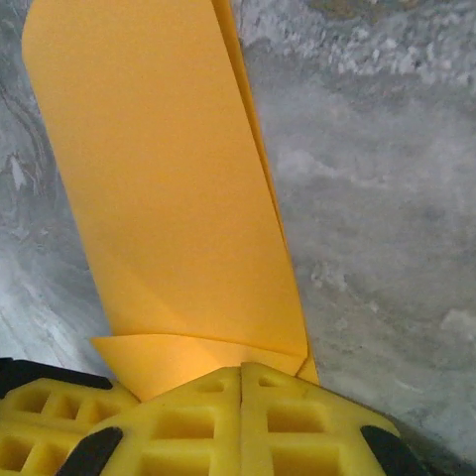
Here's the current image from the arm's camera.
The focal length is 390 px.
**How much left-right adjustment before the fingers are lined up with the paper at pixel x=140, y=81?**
25 mm to the left

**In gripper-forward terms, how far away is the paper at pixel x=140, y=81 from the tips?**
33 mm

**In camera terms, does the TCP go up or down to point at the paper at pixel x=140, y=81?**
Up

